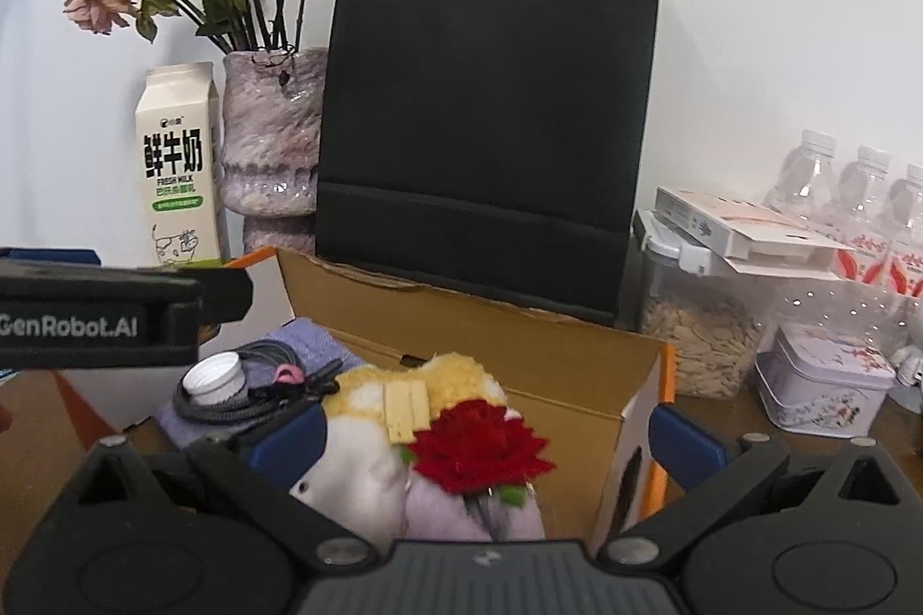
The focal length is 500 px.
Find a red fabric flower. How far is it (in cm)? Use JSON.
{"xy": [471, 450], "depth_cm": 18.9}
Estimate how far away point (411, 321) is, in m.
0.36
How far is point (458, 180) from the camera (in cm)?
35.5
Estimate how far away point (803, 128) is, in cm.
36.2
